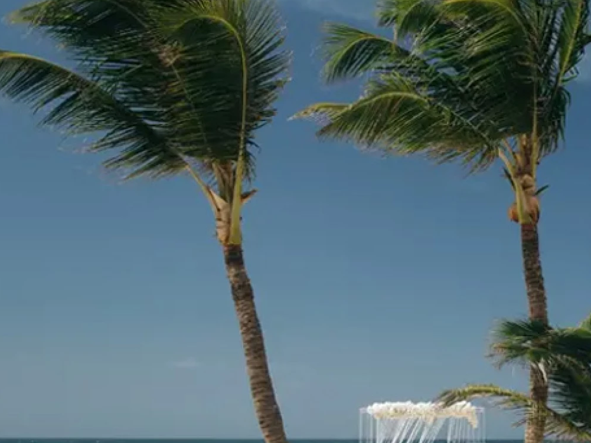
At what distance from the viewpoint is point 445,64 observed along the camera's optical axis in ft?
37.8

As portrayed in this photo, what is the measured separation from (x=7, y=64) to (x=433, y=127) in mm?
4735

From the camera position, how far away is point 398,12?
38.8 ft

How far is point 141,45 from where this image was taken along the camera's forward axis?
1132cm

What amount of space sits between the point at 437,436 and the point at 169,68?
11581 millimetres

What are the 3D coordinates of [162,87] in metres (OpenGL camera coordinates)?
(-1.45, 1.48, -11.41)

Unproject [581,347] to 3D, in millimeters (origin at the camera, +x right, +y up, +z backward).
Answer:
(3219, -1418, -11086)

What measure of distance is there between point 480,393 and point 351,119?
345 cm

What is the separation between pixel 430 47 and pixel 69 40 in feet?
13.1

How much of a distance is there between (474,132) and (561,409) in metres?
3.32

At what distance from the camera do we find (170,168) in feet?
38.9

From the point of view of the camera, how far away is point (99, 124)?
1167 centimetres

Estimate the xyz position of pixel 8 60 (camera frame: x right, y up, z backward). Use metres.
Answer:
(-3.07, 1.74, -11.36)

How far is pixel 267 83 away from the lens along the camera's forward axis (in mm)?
11451

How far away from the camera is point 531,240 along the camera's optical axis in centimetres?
1149

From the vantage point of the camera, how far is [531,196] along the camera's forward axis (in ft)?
37.7

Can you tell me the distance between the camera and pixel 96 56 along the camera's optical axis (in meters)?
11.5

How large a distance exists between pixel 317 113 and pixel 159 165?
193cm
